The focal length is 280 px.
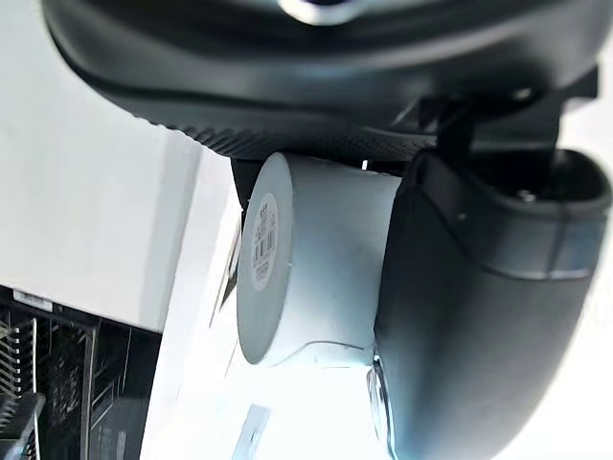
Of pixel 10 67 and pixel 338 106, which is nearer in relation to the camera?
pixel 338 106

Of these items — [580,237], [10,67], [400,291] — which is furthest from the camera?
[10,67]

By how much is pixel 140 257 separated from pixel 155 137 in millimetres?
157

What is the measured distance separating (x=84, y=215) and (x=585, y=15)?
1.562 feet

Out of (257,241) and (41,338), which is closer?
(257,241)

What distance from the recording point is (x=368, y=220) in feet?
0.250

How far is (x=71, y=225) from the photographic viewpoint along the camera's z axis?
37.7cm

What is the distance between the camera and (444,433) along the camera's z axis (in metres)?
0.060

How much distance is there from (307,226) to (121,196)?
0.384 m

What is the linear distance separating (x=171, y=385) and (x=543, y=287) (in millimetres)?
503

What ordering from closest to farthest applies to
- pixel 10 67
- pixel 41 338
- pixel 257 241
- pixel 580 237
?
pixel 580 237, pixel 257 241, pixel 10 67, pixel 41 338

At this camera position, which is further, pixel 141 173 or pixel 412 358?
pixel 141 173

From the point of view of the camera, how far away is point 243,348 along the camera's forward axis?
0.093m

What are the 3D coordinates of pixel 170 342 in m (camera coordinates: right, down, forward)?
(-0.206, 0.138, 0.397)

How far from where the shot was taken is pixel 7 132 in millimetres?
340

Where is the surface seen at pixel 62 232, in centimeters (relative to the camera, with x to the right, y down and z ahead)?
(-34.1, -1.3, 38.0)

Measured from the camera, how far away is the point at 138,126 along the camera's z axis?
333 millimetres

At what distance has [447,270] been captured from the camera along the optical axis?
50mm

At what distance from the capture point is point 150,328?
0.414 metres

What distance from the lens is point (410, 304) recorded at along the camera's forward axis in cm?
6.1

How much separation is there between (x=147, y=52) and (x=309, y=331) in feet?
0.208

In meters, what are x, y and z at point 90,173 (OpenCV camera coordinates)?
(-0.282, -0.084, 0.354)

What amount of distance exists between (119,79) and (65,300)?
20.21 inches
